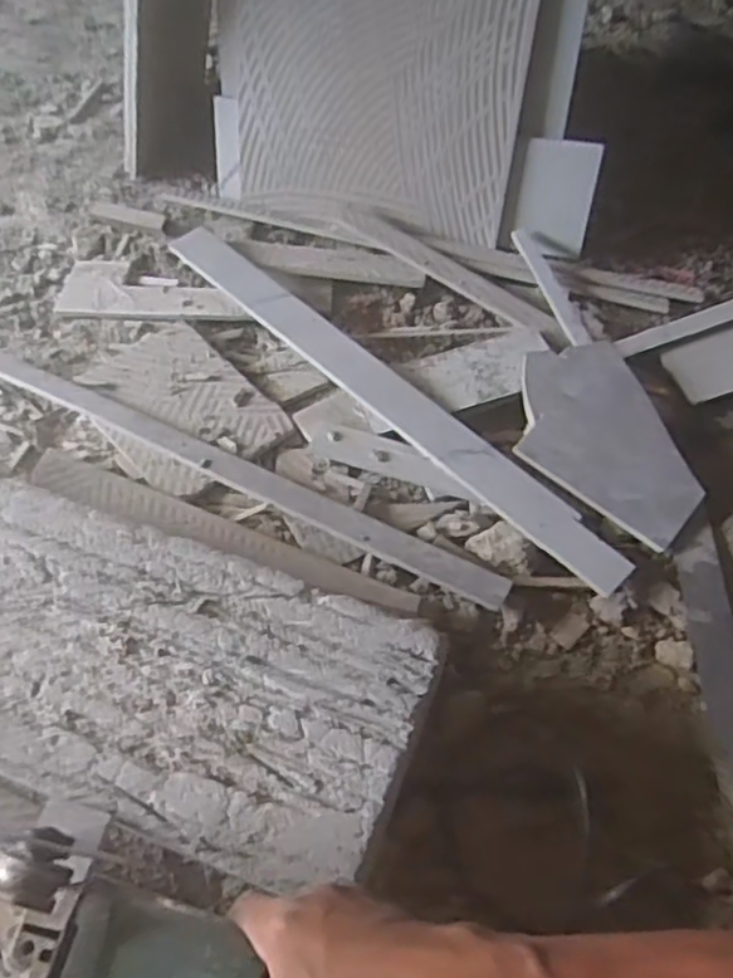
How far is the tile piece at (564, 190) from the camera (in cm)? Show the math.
Endpoints: (569, 140), (544, 249)
Physical span ≈ 12.3 cm
Span in the image = sqrt((569 - 544)^2 + (249 - 140)^2) = 112 px
Focal length ≈ 780 px
Depth = focal length * physical span / span in the image = 780 * 12.3 / 112 = 85.7 cm
